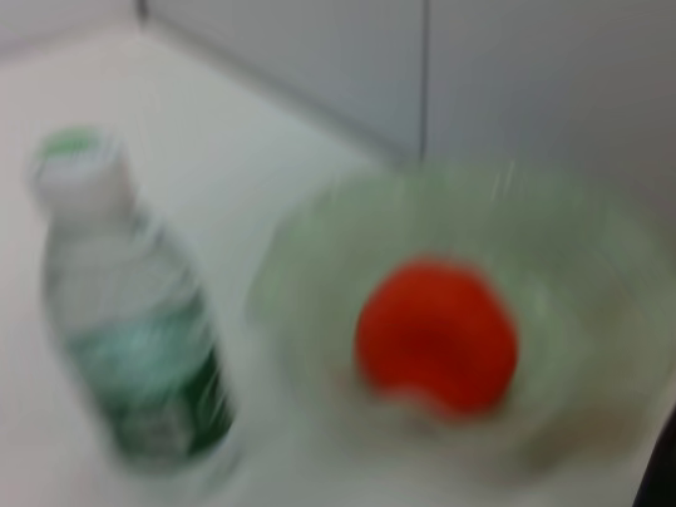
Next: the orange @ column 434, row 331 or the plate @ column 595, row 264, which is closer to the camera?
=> The orange
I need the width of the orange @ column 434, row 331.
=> 7.9 centimetres
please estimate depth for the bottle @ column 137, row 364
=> 28.7 centimetres
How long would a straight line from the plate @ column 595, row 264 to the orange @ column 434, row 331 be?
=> 12.2 centimetres
